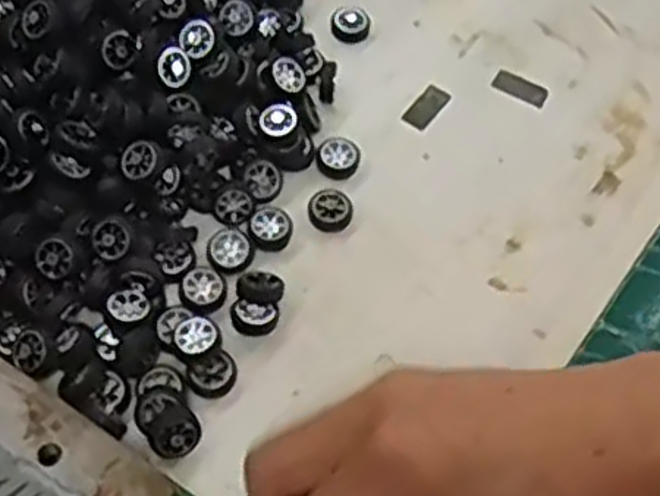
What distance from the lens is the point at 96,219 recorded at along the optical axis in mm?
393

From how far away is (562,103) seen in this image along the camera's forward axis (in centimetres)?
47.2

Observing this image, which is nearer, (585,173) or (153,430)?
(153,430)

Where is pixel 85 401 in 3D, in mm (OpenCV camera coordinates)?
(-94, 59, 365)

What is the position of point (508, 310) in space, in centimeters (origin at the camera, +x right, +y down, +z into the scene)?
(7.7, 2.7, 40.9)

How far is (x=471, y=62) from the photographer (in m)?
0.484

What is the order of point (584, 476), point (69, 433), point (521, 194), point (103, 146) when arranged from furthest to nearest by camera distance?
point (521, 194) → point (103, 146) → point (69, 433) → point (584, 476)

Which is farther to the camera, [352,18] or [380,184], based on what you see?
[352,18]

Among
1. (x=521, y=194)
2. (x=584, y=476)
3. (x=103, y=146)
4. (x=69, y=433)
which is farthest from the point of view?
(x=521, y=194)

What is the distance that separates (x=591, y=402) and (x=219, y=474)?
0.144 m

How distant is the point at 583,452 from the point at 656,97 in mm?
244

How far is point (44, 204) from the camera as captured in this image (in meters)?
0.390

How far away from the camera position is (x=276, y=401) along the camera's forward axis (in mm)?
380

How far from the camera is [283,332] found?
1.305 feet

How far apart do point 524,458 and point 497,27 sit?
0.270 m

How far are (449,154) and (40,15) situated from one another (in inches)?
7.61

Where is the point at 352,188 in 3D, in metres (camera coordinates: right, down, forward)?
(0.010, -0.027, 0.434)

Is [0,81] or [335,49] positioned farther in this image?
[335,49]

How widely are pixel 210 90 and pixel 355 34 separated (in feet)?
0.316

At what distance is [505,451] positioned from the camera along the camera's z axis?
0.297 meters

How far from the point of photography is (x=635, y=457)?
300 mm

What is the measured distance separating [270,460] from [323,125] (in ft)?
0.621

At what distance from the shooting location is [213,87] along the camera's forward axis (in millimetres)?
424
